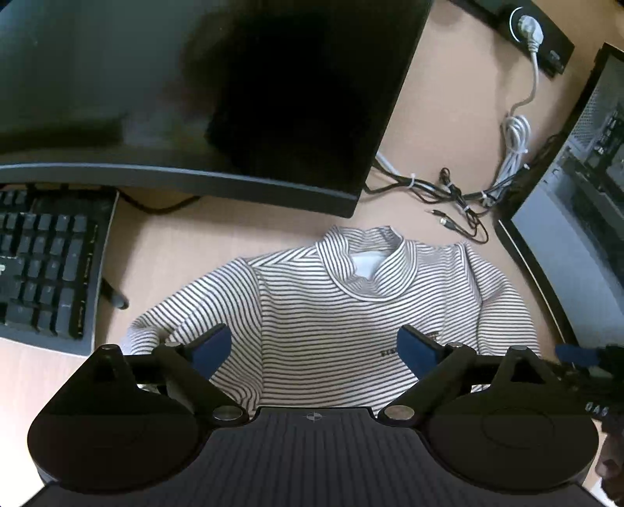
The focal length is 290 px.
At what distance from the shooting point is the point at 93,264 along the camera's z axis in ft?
0.56

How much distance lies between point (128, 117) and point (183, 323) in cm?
13.6

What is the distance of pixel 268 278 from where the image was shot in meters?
0.23

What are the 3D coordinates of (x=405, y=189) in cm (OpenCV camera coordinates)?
(14.6, -10.6, 43.1)

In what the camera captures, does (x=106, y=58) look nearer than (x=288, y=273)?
Yes

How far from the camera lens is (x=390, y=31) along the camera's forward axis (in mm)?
117

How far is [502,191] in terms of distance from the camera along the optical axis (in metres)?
0.44

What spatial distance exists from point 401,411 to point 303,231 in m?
0.26

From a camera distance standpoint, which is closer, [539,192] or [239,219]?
[239,219]

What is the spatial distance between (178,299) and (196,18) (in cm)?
17.7

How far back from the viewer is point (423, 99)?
345 mm

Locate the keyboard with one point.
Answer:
(43,269)

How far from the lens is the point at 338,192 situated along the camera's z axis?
18.7cm

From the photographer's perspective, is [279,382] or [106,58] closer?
[106,58]

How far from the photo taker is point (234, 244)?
273mm

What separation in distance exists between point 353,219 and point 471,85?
275mm

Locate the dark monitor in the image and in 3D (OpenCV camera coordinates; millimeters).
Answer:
[187,98], at (-67, -86, 131)

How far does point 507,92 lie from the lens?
1.069 feet

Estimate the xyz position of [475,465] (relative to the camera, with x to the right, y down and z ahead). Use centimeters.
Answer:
(3.2, 4.0, 3.9)
